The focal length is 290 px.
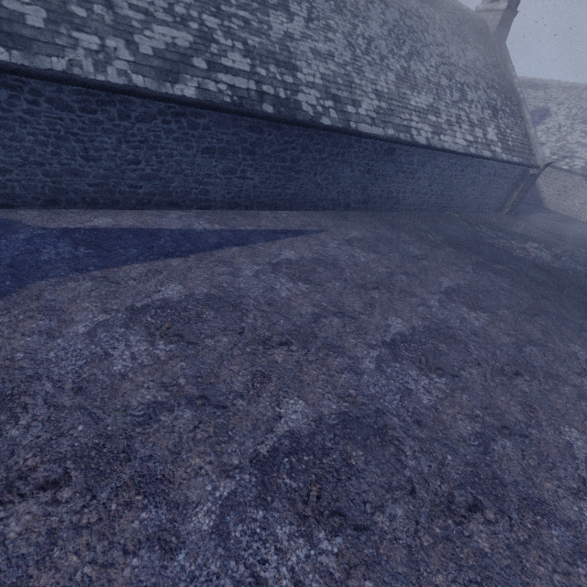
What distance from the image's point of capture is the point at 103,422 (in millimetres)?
3484

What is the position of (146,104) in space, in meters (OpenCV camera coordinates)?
(-3.48, -4.48, 6.94)

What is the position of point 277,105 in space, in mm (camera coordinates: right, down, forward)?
(-461, -5418, 8438)

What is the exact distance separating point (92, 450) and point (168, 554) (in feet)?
4.48

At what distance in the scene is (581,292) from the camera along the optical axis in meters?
10.2

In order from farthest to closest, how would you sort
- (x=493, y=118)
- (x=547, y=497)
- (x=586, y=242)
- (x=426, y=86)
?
(x=586, y=242)
(x=493, y=118)
(x=426, y=86)
(x=547, y=497)

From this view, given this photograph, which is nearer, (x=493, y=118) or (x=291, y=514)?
(x=291, y=514)

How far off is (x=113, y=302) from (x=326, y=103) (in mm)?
8731

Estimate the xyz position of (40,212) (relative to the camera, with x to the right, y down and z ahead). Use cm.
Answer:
(-604, -194, 702)

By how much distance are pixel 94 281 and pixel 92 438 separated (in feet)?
10.4

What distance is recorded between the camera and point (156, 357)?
14.4 ft

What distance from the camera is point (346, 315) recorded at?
20.5 ft

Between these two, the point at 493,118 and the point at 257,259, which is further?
the point at 493,118

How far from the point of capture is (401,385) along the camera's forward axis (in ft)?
16.2

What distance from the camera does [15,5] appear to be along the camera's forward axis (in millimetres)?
5715

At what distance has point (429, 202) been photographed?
568 inches

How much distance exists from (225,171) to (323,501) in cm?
842

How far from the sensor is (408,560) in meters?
3.02

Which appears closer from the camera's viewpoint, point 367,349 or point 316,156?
point 367,349

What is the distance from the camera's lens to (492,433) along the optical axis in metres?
4.54

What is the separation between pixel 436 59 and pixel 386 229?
910 centimetres

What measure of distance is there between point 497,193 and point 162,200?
1814 cm

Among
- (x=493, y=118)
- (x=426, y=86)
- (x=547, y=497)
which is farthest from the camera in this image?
(x=493, y=118)
